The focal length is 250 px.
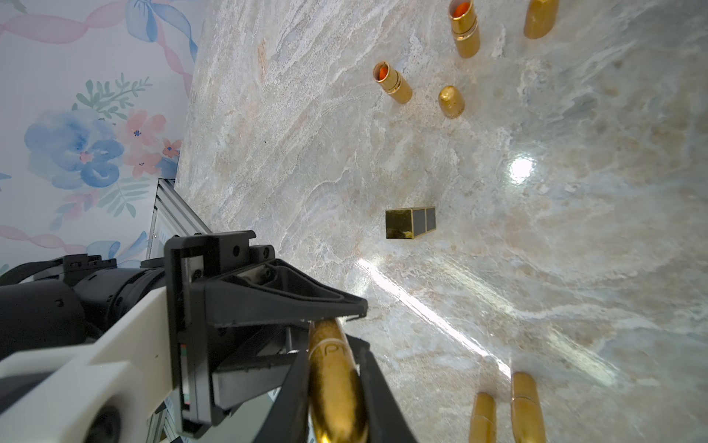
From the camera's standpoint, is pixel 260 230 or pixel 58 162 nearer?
pixel 260 230

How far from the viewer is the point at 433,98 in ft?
0.814

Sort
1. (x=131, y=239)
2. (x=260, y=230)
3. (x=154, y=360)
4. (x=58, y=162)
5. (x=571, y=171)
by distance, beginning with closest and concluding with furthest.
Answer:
(x=154, y=360), (x=571, y=171), (x=260, y=230), (x=58, y=162), (x=131, y=239)

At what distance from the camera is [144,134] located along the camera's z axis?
53.8 cm

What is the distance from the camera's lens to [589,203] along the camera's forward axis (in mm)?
190

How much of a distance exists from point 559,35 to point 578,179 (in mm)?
107

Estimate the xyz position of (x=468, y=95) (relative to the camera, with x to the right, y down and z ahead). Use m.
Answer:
(0.122, -0.110, 0.231)

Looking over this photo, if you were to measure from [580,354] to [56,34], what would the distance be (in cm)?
76.1

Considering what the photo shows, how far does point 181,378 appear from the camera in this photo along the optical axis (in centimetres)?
12.7

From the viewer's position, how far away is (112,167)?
1.712ft

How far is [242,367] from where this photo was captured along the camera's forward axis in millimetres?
122

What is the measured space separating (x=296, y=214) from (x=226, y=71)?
279 millimetres

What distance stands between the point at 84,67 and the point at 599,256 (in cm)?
73.1

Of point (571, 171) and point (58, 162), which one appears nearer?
point (571, 171)

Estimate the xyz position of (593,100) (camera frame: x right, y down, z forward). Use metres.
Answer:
(0.192, -0.085, 0.186)

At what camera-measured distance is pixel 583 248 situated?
0.193 m

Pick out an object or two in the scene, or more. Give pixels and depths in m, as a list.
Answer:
- square gold case [410, 222]: 0.192 m

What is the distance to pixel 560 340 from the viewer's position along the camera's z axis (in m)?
0.204
